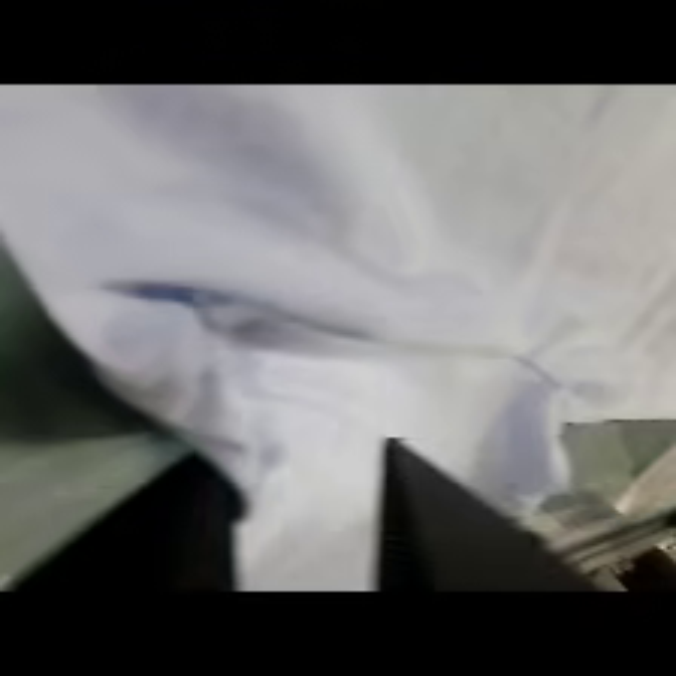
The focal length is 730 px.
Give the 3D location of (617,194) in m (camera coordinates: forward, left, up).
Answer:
(0.222, -0.092, 0.048)

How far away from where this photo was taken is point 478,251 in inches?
7.89

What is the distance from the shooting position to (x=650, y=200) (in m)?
0.237

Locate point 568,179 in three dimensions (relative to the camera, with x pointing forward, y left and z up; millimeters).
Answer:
(201, -70, 47)

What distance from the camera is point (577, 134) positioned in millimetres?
189

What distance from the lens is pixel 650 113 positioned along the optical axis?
0.203 metres

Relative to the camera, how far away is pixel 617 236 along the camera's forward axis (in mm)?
240

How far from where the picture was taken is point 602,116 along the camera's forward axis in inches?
7.50

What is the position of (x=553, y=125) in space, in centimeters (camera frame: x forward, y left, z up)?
(18.1, -6.0, 5.6)

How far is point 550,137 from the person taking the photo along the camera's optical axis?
18.4 centimetres

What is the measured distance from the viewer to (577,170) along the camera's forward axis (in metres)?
0.201

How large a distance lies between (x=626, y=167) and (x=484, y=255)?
5.4 centimetres

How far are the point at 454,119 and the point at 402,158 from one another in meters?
0.015

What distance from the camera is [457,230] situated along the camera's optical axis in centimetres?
18.8
